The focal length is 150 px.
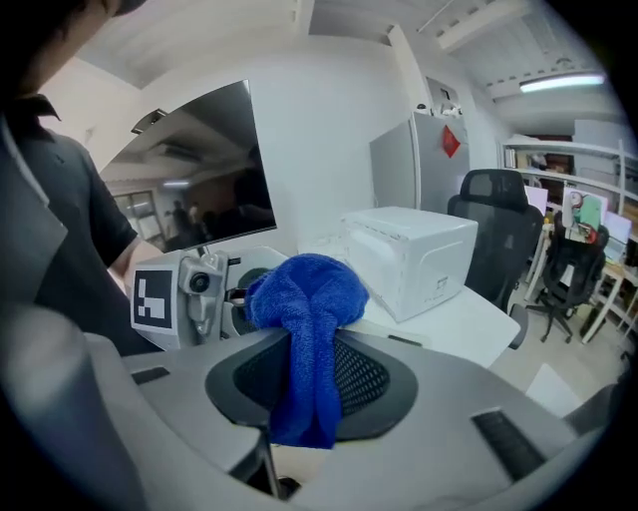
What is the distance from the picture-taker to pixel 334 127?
96.7 cm

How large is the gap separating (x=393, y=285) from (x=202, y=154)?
0.889 meters

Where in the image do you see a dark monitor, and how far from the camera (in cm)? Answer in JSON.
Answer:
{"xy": [189, 180], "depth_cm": 53.2}

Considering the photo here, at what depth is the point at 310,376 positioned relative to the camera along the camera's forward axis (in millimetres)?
85

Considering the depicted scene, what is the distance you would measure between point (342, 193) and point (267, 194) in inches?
29.59

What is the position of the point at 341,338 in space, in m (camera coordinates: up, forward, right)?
(-0.054, 0.088, 0.016)

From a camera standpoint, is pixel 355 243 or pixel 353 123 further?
pixel 353 123

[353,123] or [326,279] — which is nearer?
[326,279]

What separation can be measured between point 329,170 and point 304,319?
1226mm

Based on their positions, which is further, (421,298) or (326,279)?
(421,298)

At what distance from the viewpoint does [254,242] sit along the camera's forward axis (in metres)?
1.212

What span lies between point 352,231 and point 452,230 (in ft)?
1.099

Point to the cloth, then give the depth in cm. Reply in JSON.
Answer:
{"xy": [307, 339], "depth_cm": 9.1}

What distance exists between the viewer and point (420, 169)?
0.638 meters

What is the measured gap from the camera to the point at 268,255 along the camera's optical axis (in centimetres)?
12.8

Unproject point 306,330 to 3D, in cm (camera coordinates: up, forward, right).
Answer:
(-5.2, 9.4, -0.6)

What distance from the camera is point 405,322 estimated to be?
378 millimetres

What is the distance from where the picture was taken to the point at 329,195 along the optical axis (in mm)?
1169

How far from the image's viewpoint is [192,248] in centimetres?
64.0
